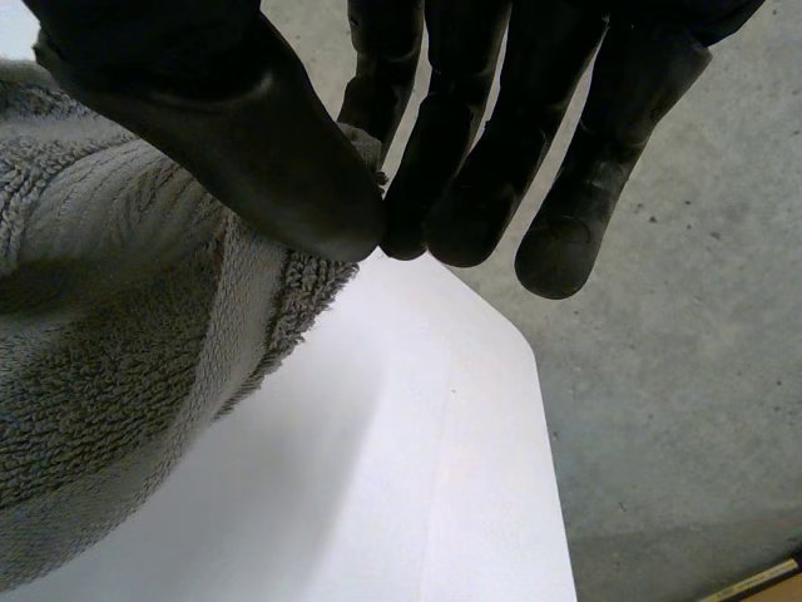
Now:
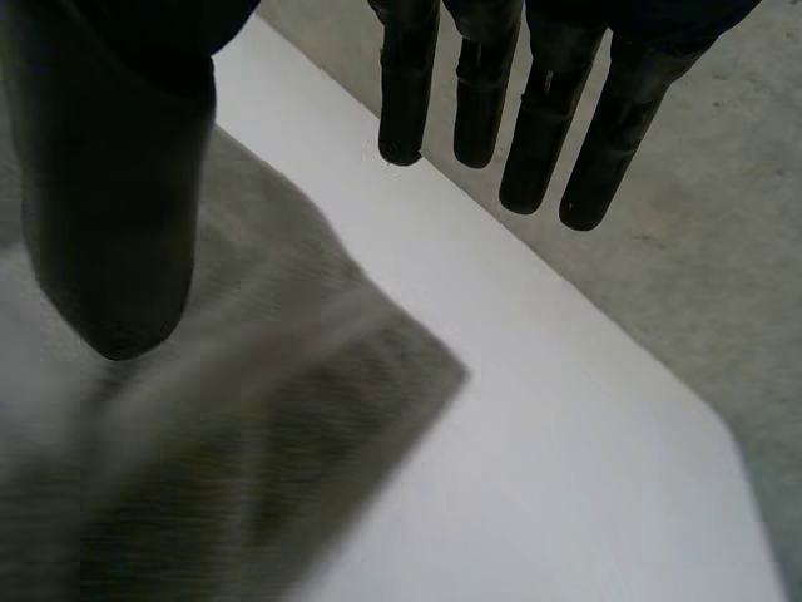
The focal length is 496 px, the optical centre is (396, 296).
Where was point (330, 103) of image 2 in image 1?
out of view
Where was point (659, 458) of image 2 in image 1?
[458, 367]
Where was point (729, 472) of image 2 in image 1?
[533, 375]
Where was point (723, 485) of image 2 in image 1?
[525, 388]
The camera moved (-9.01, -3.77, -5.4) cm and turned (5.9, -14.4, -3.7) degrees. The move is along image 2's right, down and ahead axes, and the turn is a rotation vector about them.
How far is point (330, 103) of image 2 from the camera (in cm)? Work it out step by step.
In image 1: out of view, so can't triangulate
Estimated depth: about 64.7 cm
